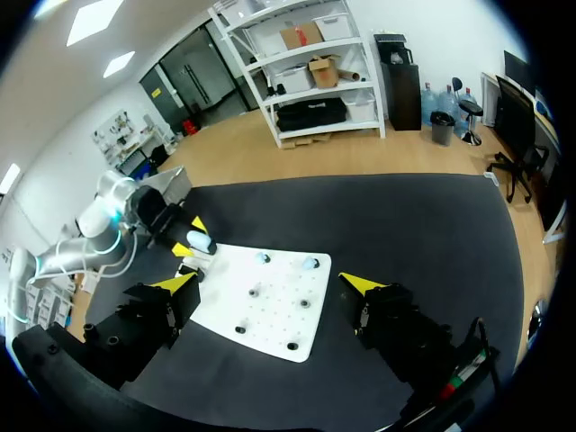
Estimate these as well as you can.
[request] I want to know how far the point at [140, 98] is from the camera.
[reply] 11.2ft
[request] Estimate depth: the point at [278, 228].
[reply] 1.1ft
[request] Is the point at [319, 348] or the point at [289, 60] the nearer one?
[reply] The point at [319, 348]
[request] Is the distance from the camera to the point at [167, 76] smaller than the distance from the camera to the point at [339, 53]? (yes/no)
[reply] No
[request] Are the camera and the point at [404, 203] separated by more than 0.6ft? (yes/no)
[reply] Yes
